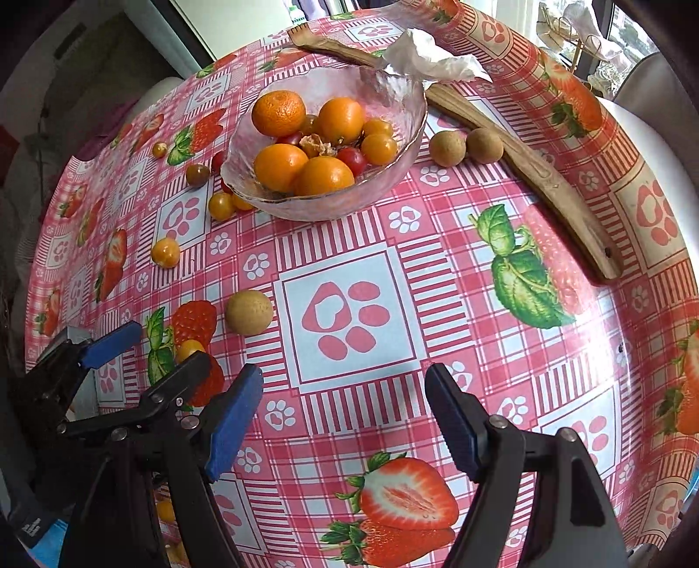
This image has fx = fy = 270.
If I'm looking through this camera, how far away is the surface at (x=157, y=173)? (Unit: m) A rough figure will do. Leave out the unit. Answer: 0.24
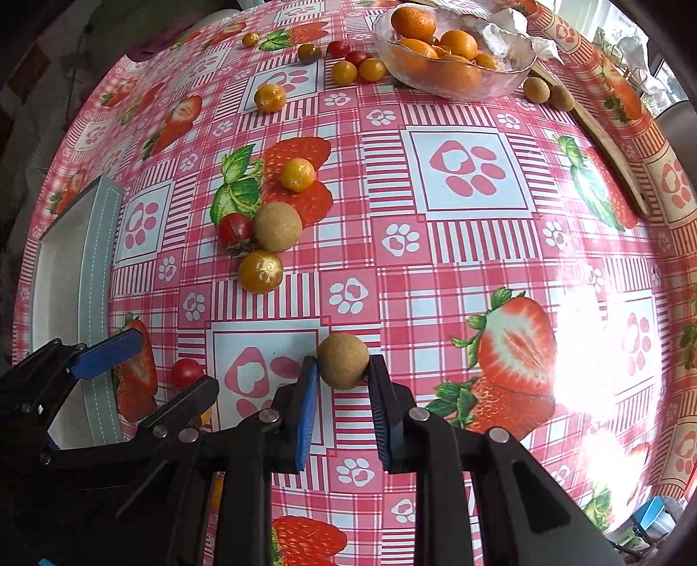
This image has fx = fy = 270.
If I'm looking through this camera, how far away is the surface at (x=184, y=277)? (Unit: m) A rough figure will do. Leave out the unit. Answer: 0.16
